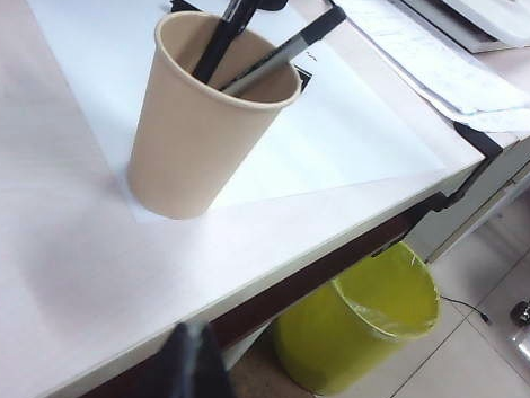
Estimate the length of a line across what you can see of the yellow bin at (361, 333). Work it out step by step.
Real size ≈ 32.4 cm
Opposite edges: (285, 370), (430, 272)
Size in pixels = √((430 - 285)² + (370 - 272)²) = 175 px
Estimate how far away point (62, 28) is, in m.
0.372
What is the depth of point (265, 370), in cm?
96.4
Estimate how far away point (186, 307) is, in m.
0.247
